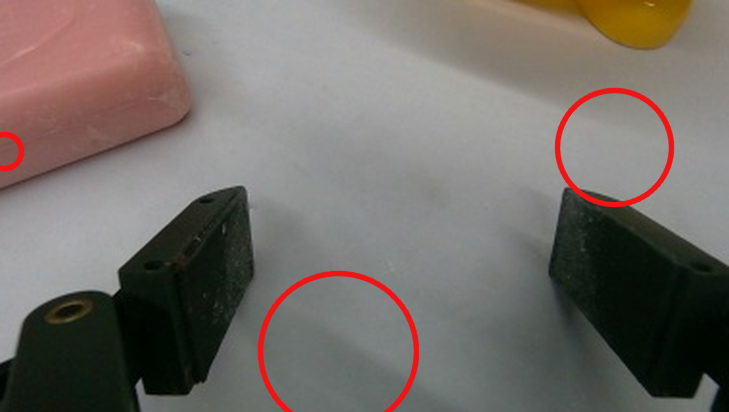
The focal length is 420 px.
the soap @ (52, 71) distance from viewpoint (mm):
97
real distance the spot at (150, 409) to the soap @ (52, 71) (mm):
79
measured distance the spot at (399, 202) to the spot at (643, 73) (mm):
92
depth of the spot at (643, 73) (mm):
131
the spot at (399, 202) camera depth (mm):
111
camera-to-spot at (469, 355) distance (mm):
93
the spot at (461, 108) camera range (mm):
125
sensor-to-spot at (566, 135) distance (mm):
120
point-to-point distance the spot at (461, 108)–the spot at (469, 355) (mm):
71
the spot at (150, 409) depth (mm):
80
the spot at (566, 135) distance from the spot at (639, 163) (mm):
21
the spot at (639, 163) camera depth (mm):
116
